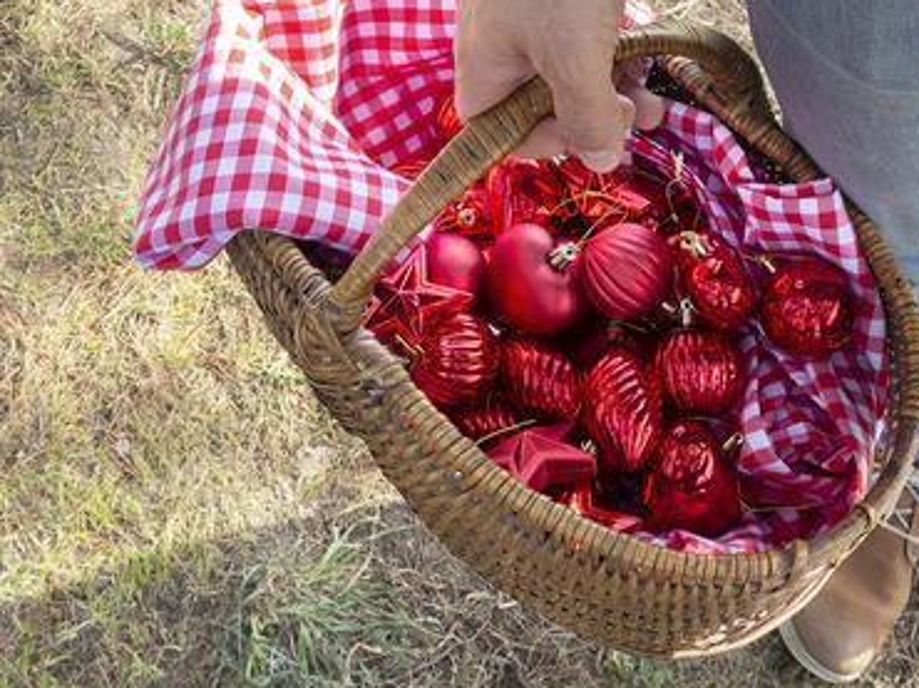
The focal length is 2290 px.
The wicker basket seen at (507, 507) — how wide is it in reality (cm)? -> 38.9
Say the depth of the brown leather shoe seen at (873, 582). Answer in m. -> 1.647
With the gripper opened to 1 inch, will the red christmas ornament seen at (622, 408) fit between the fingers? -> Nope.
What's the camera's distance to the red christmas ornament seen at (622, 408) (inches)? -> 56.4
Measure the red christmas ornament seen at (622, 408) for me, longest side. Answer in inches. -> 3.1
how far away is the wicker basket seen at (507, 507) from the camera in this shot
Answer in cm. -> 129.5
